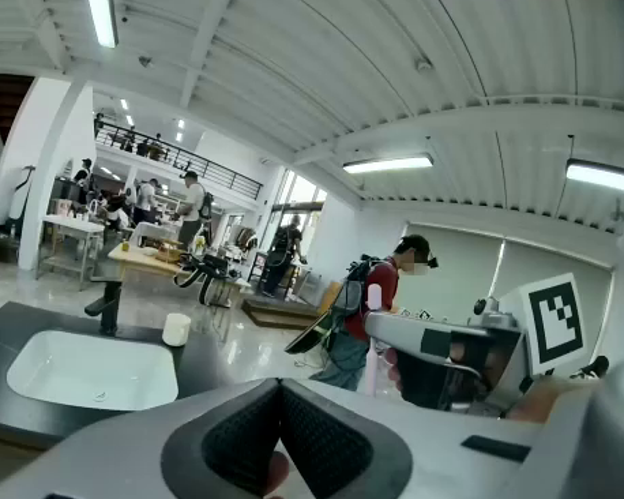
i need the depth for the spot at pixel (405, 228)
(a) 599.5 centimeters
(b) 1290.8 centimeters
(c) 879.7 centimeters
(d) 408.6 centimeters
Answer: (d)
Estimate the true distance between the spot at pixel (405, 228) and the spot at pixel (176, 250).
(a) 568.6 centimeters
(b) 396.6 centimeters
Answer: (b)
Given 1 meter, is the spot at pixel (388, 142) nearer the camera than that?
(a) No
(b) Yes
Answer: (a)
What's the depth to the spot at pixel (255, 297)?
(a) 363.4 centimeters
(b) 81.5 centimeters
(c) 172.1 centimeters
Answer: (a)
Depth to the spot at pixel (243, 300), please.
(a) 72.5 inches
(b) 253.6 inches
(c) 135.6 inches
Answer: (c)
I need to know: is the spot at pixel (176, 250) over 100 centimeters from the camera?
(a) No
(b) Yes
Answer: (b)
